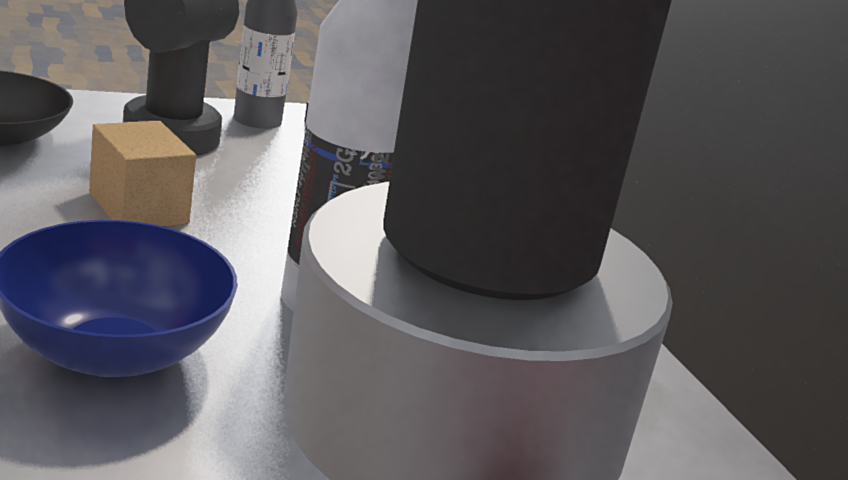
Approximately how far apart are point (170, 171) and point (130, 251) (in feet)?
0.430

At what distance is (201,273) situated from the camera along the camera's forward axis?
2.508 feet

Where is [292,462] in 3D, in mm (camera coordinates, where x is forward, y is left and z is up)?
(649, 86, -146)

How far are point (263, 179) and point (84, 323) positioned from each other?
0.345m

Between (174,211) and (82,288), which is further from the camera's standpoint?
(174,211)

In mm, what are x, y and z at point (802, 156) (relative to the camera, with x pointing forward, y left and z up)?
(1071, -411, 91)

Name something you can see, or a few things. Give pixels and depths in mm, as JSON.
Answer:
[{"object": "box", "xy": [142, 173], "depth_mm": 870}]

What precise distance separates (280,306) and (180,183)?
0.166 m

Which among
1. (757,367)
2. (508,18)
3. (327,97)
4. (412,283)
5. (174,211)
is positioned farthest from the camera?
(757,367)

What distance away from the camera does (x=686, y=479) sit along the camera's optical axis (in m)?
0.716

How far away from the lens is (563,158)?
16.0 cm

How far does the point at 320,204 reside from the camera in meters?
0.771

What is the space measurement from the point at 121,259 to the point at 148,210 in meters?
0.125

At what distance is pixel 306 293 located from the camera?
0.178 meters

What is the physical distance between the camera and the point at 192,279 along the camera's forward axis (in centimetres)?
76.8

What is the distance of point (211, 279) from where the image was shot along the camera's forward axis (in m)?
0.756

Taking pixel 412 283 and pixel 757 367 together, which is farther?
pixel 757 367

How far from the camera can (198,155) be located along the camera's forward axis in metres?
1.072
